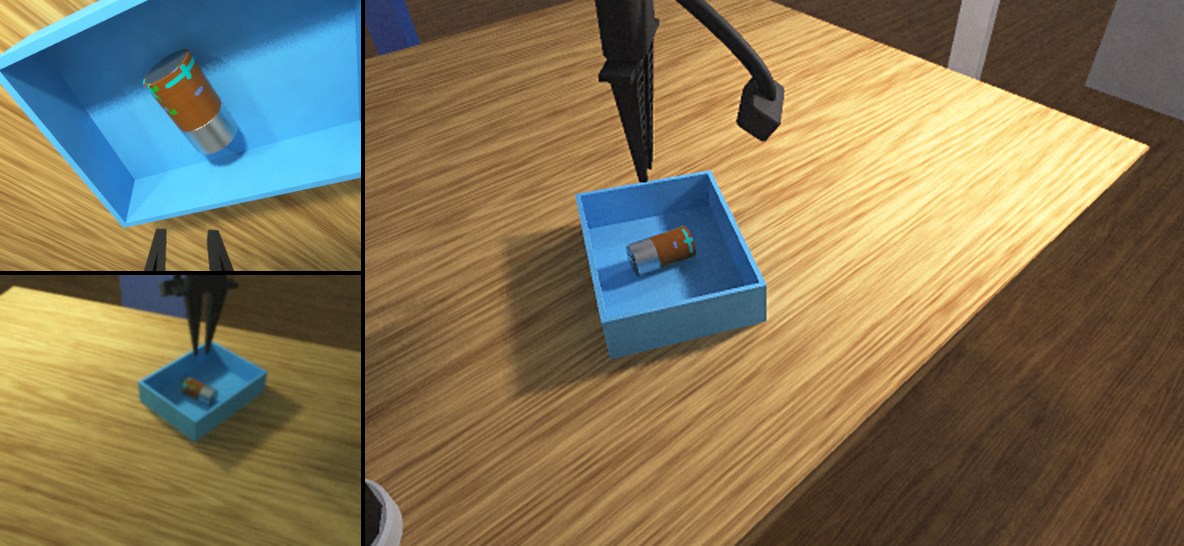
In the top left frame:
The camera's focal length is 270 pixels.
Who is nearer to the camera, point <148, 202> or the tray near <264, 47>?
tray near <264, 47>
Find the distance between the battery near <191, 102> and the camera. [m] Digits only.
0.155
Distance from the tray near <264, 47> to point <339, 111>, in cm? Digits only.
7.5
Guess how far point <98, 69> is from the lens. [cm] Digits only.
17.8
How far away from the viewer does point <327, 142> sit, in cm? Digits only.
19.5
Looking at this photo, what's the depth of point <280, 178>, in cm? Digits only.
18.6
